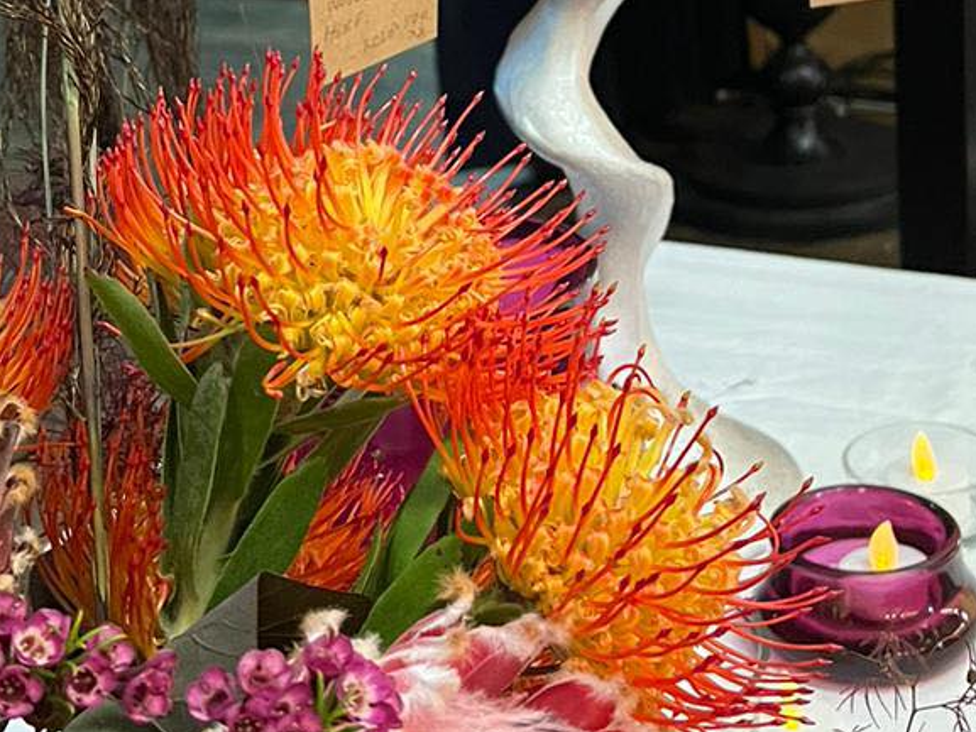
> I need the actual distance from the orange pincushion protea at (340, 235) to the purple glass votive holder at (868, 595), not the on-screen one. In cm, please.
Roughly 39.3 cm.
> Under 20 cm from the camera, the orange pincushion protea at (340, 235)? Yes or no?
No.
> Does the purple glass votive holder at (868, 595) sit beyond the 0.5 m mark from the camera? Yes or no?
Yes.
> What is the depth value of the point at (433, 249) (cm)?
Roughly 52.8 cm.
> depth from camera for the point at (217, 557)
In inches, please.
Roughly 19.5 in.
